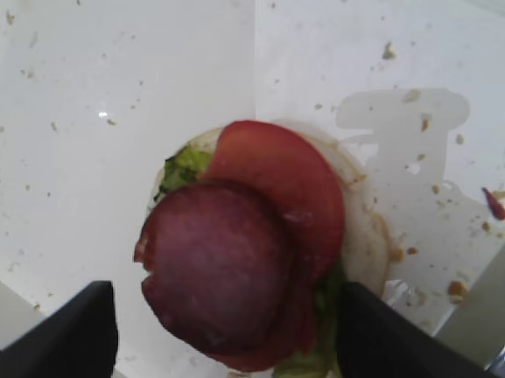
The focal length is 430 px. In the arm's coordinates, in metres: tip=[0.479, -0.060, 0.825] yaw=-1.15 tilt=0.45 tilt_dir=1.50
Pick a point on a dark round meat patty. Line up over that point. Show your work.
Dark round meat patty: at (217, 267)
Spot straight below the gripper: (240, 300)
Offset right in the picture ≈ -0.008 m
Offset up in the picture ≈ 0.010 m
Picture right, in the arm's axes = (cos(yaw), sin(yaw)) = (cos(-1.15), sin(-1.15)) = (0.408, -0.913)
Picture up, in the arm's axes = (-sin(yaw), cos(yaw)) = (0.913, 0.408)
Move = offset right · picture right + offset up · picture up = -0.008 · (0.408, -0.913) + 0.010 · (0.913, 0.408) = (0.006, 0.011) m
Goal = tip + move = (0.479, -0.060) + (0.006, 0.011) = (0.485, -0.049) m
Distance to move = √(0.006² + 0.011²) = 0.013 m
Lined up before moving (within 0.02 m)? 0.013 < 0.02, so yes
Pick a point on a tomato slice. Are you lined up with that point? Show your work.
Tomato slice: at (295, 175)
Spot straight below the gripper: (240, 300)
Offset right in the picture ≈ 0.013 m
Offset up in the picture ≈ 0.038 m
Picture right, in the arm's axes = (cos(yaw), sin(yaw)) = (cos(-1.15), sin(-1.15)) = (0.408, -0.913)
Picture up, in the arm's axes = (-sin(yaw), cos(yaw)) = (0.913, 0.408)
Move = offset right · picture right + offset up · picture up = 0.013 · (0.408, -0.913) + 0.038 · (0.913, 0.408) = (0.040, 0.004) m
Goal = tip + move = (0.479, -0.060) + (0.040, 0.004) = (0.519, -0.056) m
Distance to move = √(0.040² + 0.004²) = 0.040 m
Lined up (within 0.02 m)? 0.040 ≥ 0.02, so no
